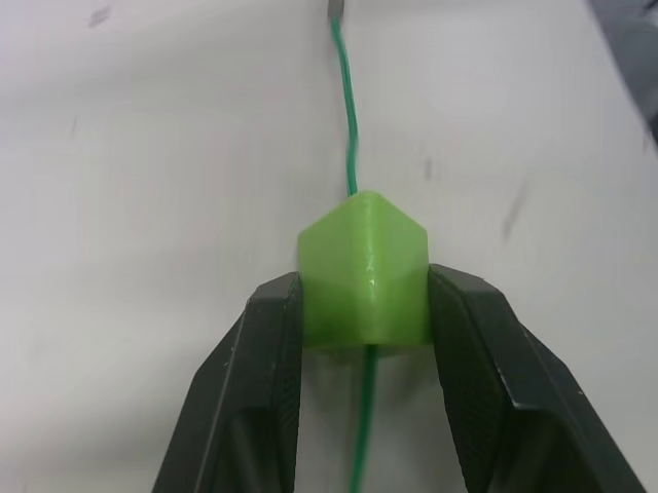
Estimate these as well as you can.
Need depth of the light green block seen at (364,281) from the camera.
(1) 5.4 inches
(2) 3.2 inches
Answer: 2
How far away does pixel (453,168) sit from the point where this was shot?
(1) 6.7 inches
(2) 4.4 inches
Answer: 2
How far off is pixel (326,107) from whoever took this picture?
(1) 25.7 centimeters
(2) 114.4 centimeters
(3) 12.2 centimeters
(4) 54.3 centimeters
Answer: 3
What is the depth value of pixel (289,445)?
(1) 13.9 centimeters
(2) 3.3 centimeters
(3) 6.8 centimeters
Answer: 3
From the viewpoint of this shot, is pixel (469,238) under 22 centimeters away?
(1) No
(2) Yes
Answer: 2
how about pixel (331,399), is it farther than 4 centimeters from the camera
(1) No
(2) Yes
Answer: 2
